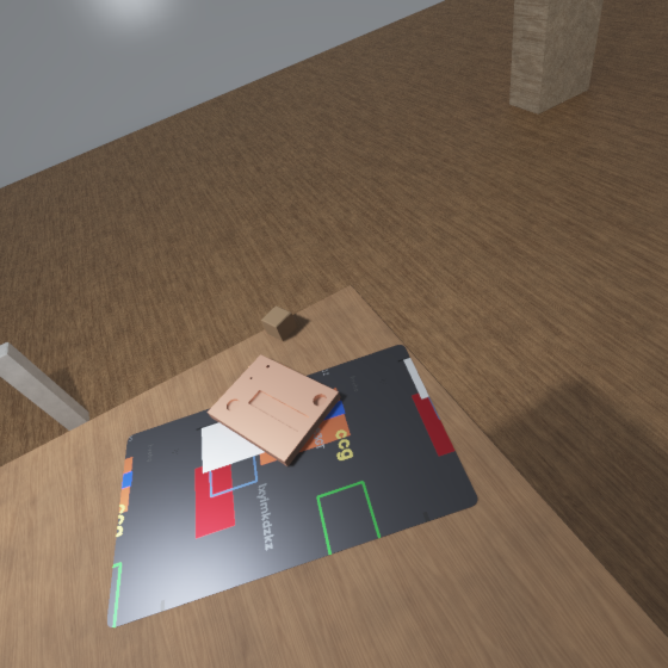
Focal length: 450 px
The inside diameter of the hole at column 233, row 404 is 2.0 centimetres.
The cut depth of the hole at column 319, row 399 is 0.8 centimetres.
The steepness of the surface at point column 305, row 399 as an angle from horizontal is 0°.
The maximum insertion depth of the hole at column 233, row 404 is 0.4 centimetres.
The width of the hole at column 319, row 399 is 2.0 centimetres.
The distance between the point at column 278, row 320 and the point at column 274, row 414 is 15.8 centimetres.
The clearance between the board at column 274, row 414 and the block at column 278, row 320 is 4.3 centimetres.
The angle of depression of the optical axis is 46°.
